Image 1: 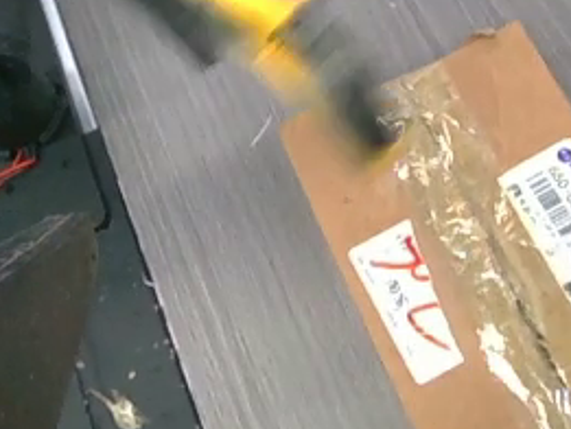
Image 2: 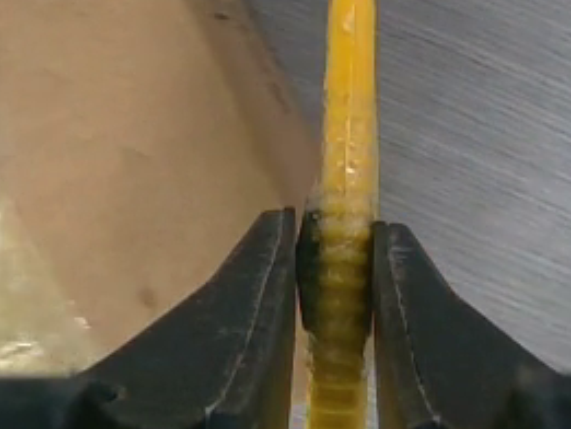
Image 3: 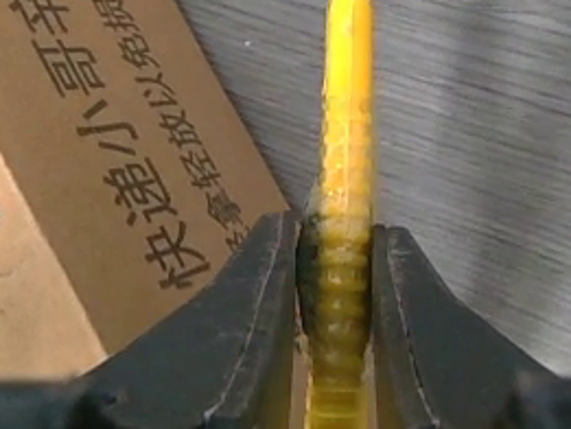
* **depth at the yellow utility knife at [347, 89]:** 13.9cm
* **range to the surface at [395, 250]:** 12.4cm
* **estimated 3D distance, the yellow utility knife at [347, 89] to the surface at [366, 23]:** 1.2cm
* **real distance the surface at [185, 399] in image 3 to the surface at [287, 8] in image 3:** 17.6cm
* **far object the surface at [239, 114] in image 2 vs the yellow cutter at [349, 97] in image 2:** the surface at [239, 114] in image 2
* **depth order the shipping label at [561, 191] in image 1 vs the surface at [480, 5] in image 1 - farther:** the surface at [480, 5] in image 1
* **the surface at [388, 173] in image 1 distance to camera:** 44.7cm
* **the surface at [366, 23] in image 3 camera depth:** 14.1cm
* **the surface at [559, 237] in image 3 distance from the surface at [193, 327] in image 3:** 14.0cm
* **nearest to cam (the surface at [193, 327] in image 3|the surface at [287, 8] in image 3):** the surface at [193, 327] in image 3
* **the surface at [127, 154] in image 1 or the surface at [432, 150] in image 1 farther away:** the surface at [127, 154] in image 1
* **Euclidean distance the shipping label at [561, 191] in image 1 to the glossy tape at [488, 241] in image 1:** 4.5cm
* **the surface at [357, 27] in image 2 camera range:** 14.0cm
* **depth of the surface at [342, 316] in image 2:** 13.3cm
